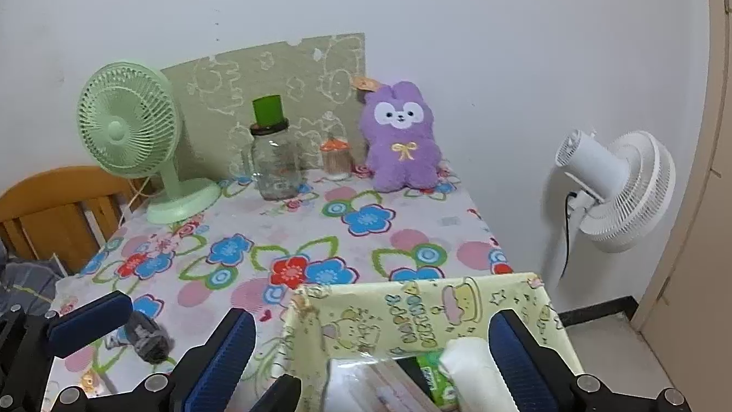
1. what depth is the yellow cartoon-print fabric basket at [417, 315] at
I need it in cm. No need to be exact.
26 cm
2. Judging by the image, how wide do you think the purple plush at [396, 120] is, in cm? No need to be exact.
12 cm
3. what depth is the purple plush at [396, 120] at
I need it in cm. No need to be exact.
58 cm
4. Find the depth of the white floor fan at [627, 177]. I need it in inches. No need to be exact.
22 in
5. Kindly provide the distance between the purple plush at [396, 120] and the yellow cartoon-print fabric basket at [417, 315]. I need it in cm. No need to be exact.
41 cm
